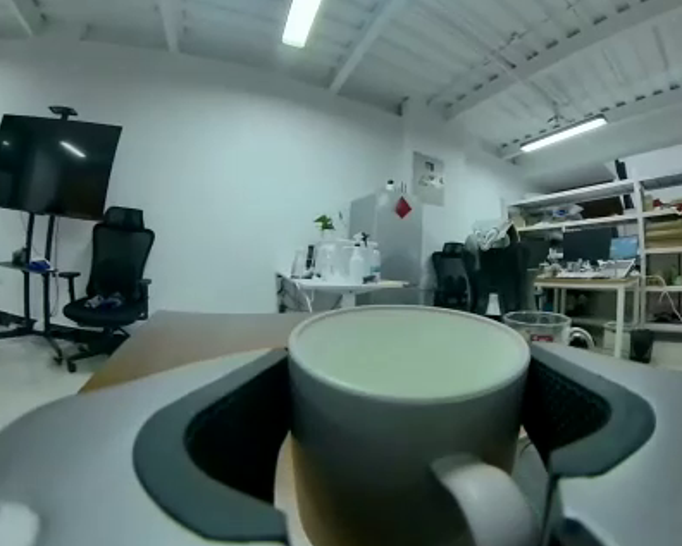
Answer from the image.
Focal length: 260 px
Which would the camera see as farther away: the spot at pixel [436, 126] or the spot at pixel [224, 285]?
The spot at pixel [436, 126]
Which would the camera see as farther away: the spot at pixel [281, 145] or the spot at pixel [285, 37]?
The spot at pixel [281, 145]
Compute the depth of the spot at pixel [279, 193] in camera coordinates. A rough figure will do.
244 centimetres
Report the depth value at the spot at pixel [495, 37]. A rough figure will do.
148 centimetres
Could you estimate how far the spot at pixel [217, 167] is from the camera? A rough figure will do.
222 centimetres
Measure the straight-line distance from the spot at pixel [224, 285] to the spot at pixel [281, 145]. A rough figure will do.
142 centimetres
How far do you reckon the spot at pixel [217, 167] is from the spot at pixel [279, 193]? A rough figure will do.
62 centimetres
